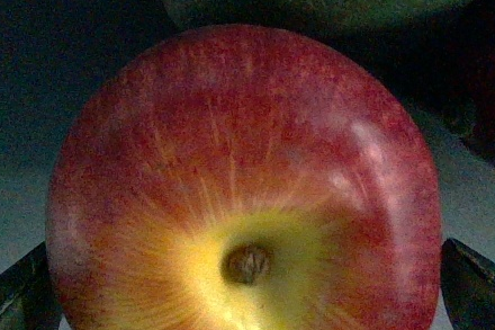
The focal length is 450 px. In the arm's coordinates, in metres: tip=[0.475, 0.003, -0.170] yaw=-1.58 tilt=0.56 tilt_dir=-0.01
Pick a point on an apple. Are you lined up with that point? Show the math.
Apple: pixel (244, 228)
Spot straight below the gripper: (251, 252)
Offset right in the image ≈ -0.003 m
Offset up in the image ≈ 0.010 m
Image right, in the arm's axes = (cos(yaw), sin(yaw)) = (cos(-1.58), sin(-1.58)) = (-0.009, -1.000)
Image up, in the arm's axes = (-sin(yaw), cos(yaw)) = (1.000, -0.009)
Move = offset right × image right + offset up × image up = -0.003 × (-0.009, -1.000) + 0.010 × (1.000, -0.009) = (0.010, 0.003) m
Target = tip + move = (0.475, 0.003) + (0.010, 0.003) = (0.485, 0.006) m
Distance to move = √(0.010² + 0.003²) = 0.010 m
Lined up (within 0.02 m)? 0.010 < 0.02, so yes
